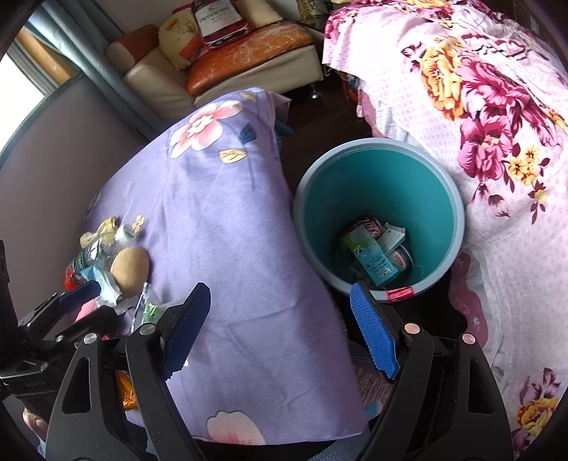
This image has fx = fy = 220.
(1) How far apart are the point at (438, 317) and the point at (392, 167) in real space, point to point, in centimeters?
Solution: 38.7 centimetres.
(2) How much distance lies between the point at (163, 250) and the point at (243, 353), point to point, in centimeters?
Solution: 18.6 centimetres.
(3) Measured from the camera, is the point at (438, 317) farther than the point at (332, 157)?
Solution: Yes.
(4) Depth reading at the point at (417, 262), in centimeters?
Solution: 37.0 centimetres.
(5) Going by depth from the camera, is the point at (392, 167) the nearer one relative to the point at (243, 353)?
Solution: No.
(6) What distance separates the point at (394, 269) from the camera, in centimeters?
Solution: 35.1 centimetres.
